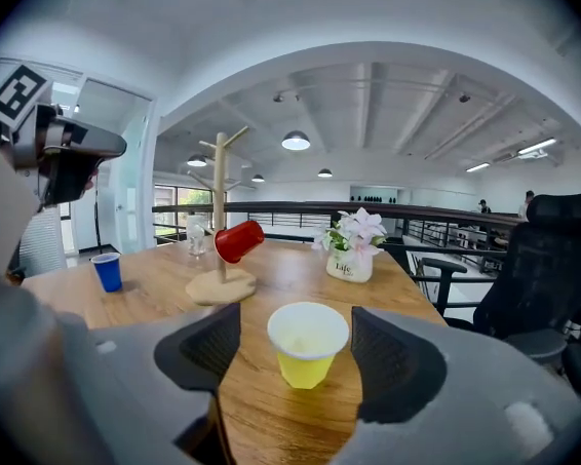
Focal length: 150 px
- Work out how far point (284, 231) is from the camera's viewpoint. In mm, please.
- 7506 mm.
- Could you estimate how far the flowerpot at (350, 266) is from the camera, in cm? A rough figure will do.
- 36 cm.
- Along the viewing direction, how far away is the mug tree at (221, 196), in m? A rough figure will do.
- 0.30 m.
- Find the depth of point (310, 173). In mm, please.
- 6507 mm.
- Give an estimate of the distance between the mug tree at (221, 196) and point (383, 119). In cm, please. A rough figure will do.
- 521 cm.
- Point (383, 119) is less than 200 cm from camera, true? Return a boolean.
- False
